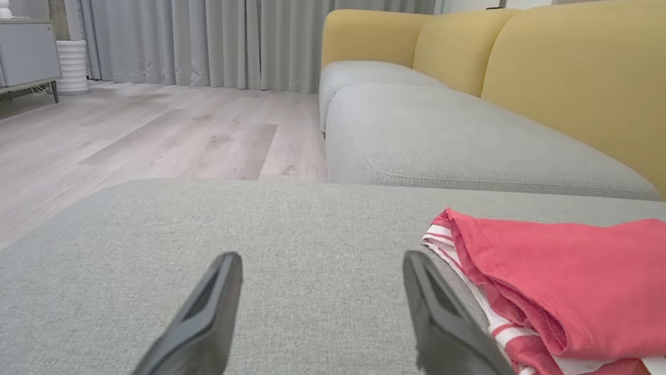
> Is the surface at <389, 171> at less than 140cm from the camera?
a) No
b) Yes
b
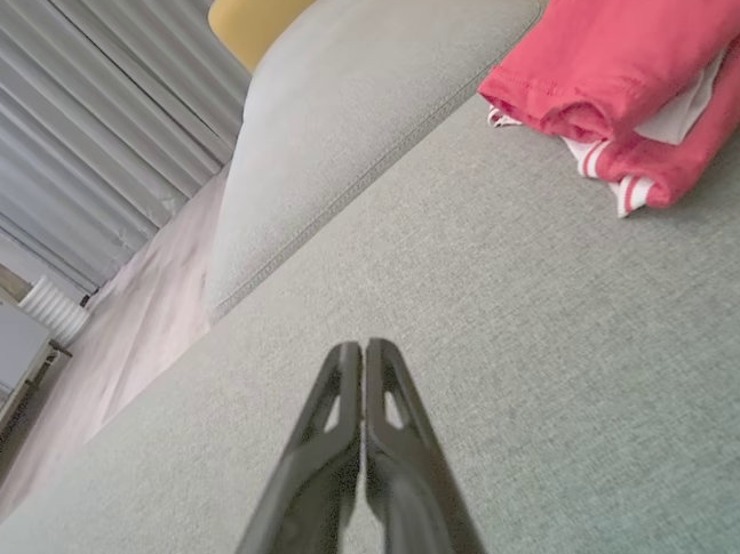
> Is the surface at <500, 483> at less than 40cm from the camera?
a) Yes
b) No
a
